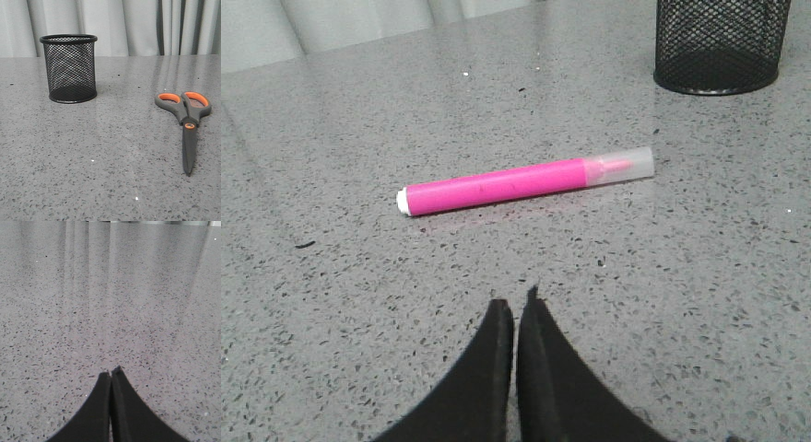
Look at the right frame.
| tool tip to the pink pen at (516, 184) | 12.0 cm. |
